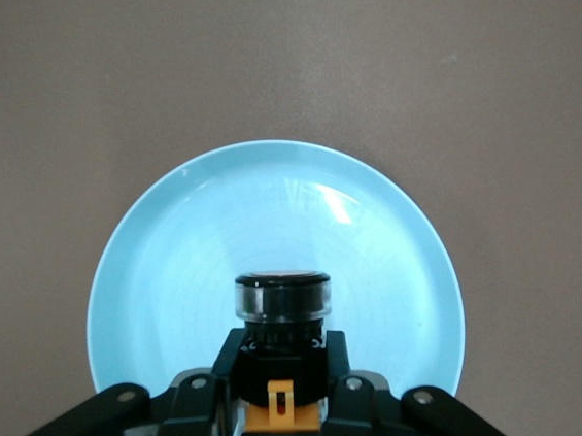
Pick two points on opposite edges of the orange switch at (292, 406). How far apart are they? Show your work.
Physical span: about 2.4 cm
Endpoints: (247, 406), (318, 406)
Span in pixels = 318 - 247 = 71 px
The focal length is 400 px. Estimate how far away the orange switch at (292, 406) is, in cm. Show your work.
Depth = focal length * physical span / span in pixels = 400 * 2.4 / 71 = 13.5 cm
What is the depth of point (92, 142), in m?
0.223
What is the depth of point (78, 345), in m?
0.216
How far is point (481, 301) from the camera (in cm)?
21.0
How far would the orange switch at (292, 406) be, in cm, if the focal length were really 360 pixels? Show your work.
Depth = focal length * physical span / span in pixels = 360 * 2.4 / 71 = 12.2 cm
